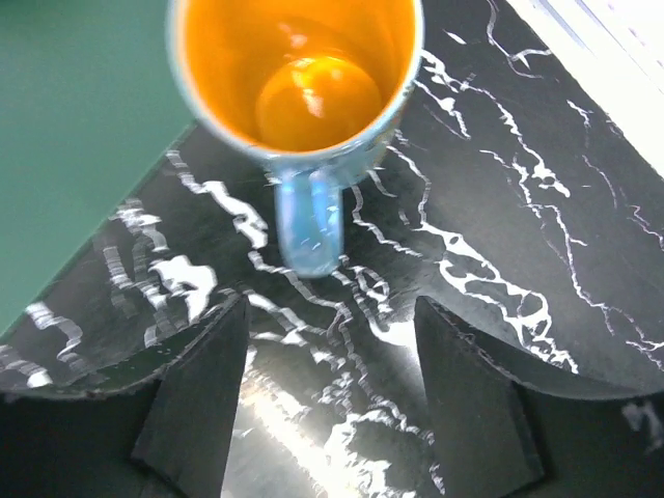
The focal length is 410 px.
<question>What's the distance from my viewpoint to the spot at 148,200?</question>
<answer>Its depth is about 0.255 metres.</answer>
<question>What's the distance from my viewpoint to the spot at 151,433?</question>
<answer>Its depth is about 0.071 metres.</answer>
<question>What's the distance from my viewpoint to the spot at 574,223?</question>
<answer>Its depth is about 0.245 metres.</answer>
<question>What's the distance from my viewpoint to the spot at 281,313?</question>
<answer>Its depth is about 0.255 metres.</answer>
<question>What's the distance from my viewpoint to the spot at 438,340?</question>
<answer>Its depth is about 0.116 metres.</answer>
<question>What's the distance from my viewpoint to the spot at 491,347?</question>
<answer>Its depth is about 0.095 metres.</answer>
